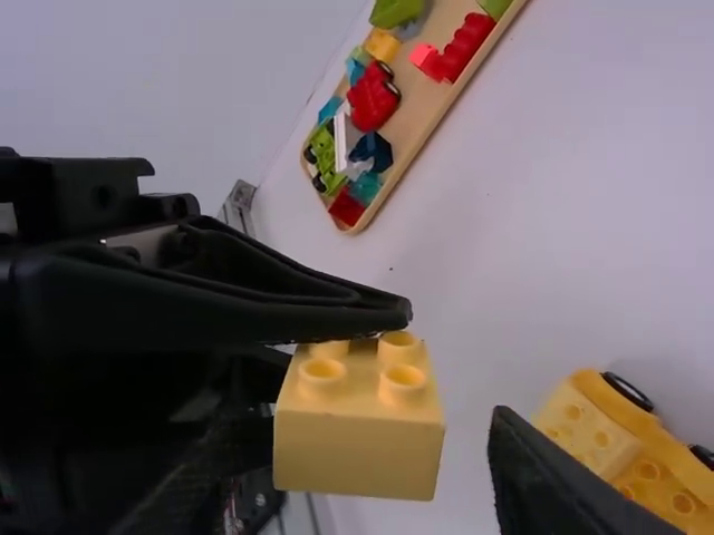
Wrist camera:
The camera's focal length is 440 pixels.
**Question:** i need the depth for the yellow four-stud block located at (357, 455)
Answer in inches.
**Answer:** 3.3 inches

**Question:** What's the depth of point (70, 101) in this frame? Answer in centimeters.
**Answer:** 66.4 centimeters

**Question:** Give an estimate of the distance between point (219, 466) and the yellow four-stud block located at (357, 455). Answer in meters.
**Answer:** 0.026 meters

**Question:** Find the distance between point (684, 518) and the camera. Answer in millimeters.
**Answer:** 180 millimeters

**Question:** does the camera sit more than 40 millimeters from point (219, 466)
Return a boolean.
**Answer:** true

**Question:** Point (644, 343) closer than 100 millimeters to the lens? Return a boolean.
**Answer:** false

